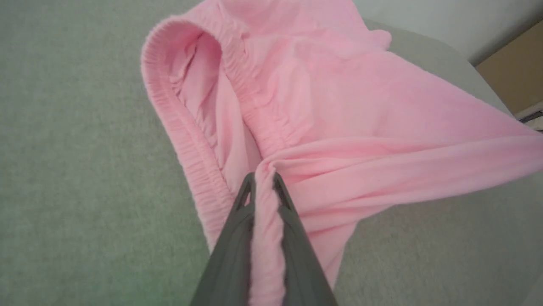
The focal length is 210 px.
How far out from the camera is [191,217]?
0.114 metres

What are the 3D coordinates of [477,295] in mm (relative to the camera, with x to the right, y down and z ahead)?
(186, 131, 173)

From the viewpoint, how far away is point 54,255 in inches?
3.53

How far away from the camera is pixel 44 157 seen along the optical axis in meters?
0.104

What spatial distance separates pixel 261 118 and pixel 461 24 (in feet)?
2.948

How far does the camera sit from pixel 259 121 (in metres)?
0.147

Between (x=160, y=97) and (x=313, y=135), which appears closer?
(x=160, y=97)

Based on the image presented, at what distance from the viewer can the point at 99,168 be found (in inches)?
4.31

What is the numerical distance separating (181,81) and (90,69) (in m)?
0.061

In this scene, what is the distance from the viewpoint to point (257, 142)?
138mm

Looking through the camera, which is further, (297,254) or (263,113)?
(263,113)

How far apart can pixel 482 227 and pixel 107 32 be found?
38.9 centimetres

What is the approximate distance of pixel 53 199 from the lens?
3.84 inches

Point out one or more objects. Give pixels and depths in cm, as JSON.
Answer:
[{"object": "gathered elastic waistband", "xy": [186, 140], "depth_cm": 12.1}]

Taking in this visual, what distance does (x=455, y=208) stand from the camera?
19.6 centimetres

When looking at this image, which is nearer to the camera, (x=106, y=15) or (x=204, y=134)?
(x=204, y=134)

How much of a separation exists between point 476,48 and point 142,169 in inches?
47.69

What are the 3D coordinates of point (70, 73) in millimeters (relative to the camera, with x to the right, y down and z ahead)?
(-127, -49, 128)
